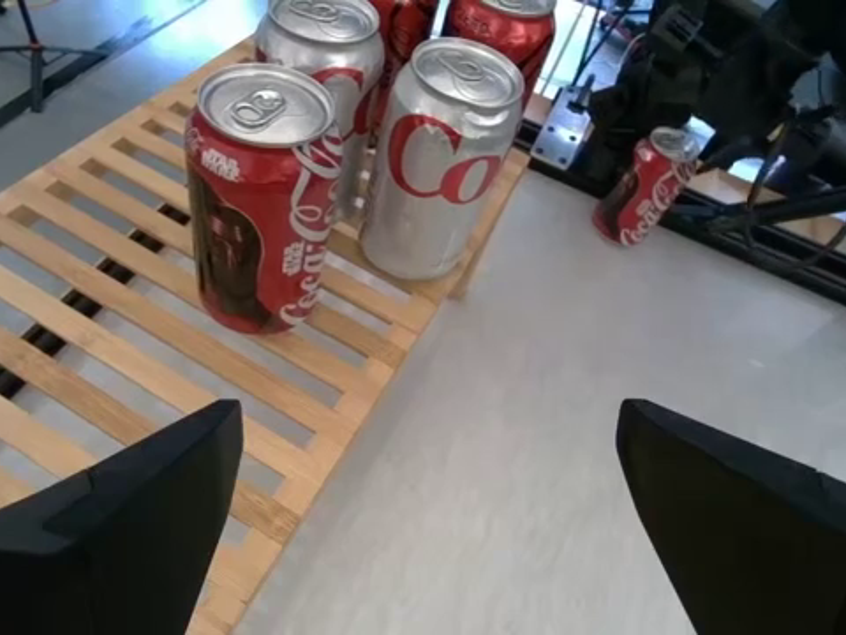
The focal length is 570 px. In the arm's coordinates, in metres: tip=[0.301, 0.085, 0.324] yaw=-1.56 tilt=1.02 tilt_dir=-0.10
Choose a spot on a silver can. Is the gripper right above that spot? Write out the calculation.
Silver can: at (455, 108)
Where the gripper would land: below the picture
Offset right in the picture ≈ 0.033 m
Offset up in the picture ≈ 0.177 m
Picture right, in the arm's axes = (cos(yaw), sin(yaw)) = (cos(-1.56), sin(-1.56)) = (0.011, -1.000)
Picture up, in the arm's axes = (-sin(yaw), cos(yaw)) = (1.000, 0.011)
Move = offset right × picture right + offset up × picture up = 0.033 × (0.011, -1.000) + 0.177 × (1.000, 0.011) = (0.177, -0.031) m
Target = tip + move = (0.301, 0.085) + (0.177, -0.031) = (0.478, 0.054) m
Distance to move = √(0.177² + (-0.031)²) = 0.180 m
Lined up (within 0.02 m)? 0.180 ≥ 0.02, so no
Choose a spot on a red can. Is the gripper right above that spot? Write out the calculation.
Red can: at (520, 29)
Where the gripper would land: below the picture
Offset right in the picture ≈ 0.077 m
Offset up in the picture ≈ 0.264 m
Picture right, in the arm's axes = (cos(yaw), sin(yaw)) = (cos(-1.56), sin(-1.56)) = (0.011, -1.000)
Picture up, in the arm's axes = (-sin(yaw), cos(yaw)) = (1.000, 0.011)
Move = offset right × picture right + offset up × picture up = 0.077 × (0.011, -1.000) + 0.264 × (1.000, 0.011) = (0.265, -0.074) m
Target = tip + move = (0.301, 0.085) + (0.265, -0.074) = (0.566, 0.011) m
Distance to move = √(0.265² + (-0.074)²) = 0.275 m
Lined up (within 0.02 m)? 0.275 ≥ 0.02, so no
